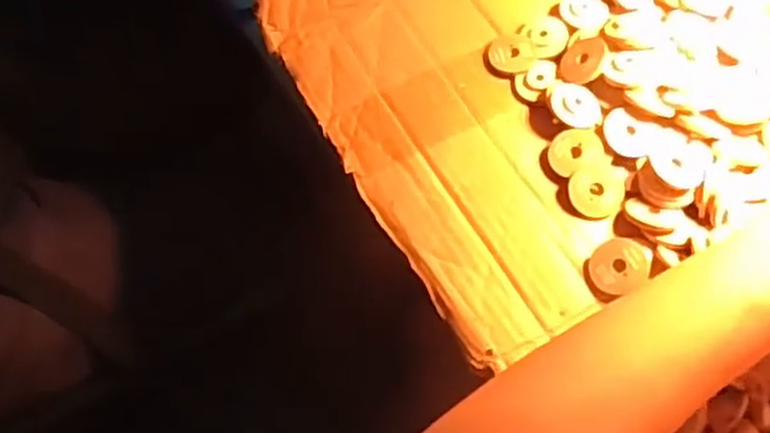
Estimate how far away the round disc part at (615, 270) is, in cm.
36.1
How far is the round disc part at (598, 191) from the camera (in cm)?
38.2
